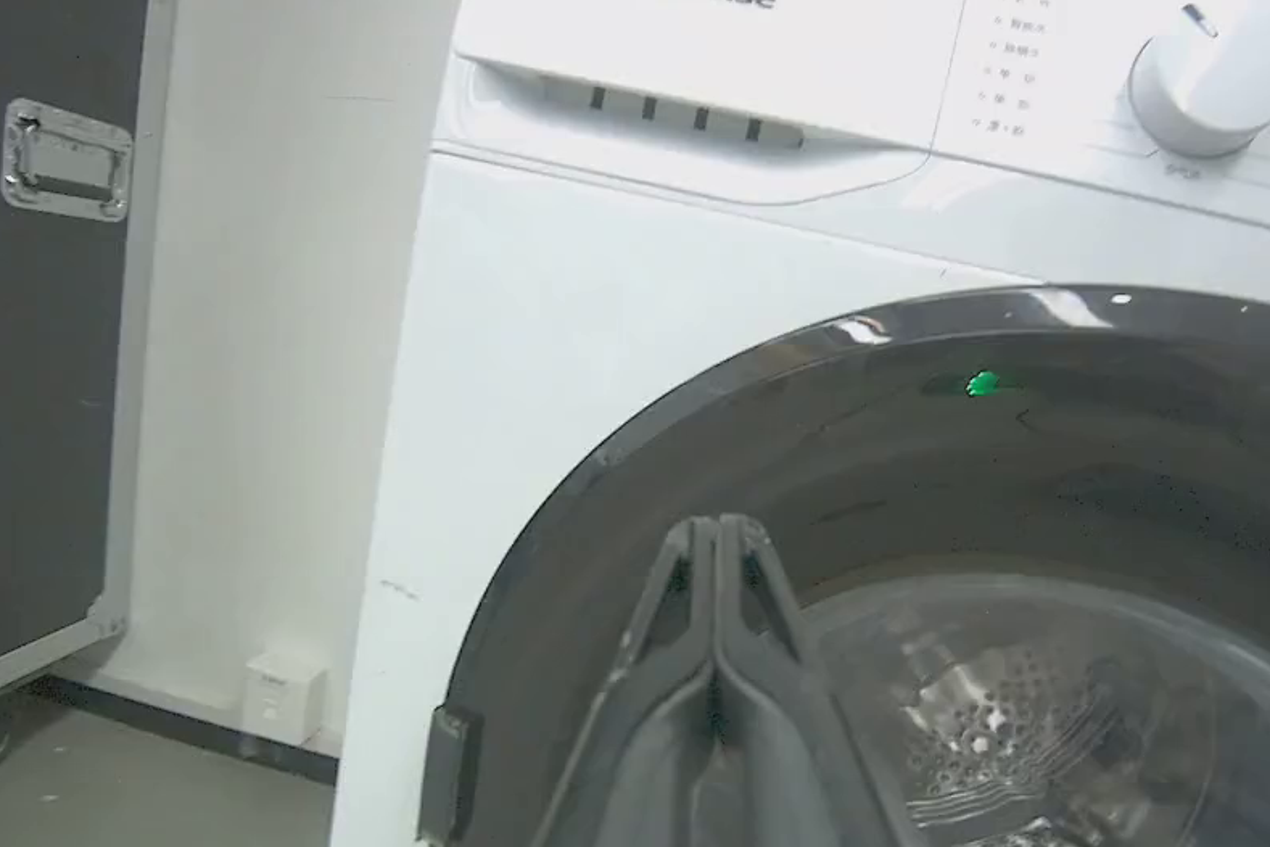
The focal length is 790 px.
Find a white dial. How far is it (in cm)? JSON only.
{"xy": [1214, 81], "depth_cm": 28.5}
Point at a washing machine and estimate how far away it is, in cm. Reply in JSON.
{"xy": [540, 335], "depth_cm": 33.7}
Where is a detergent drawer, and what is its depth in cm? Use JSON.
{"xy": [683, 111], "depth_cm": 32.2}
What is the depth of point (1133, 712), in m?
0.378
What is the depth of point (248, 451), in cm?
97.9
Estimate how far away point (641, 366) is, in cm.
33.4
